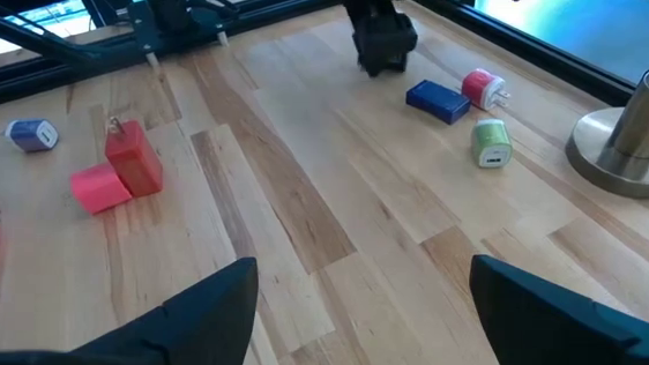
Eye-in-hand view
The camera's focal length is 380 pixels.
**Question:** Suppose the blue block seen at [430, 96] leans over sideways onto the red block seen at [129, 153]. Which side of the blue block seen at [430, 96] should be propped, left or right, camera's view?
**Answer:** left

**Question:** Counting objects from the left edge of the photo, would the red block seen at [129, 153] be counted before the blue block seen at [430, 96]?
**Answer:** yes

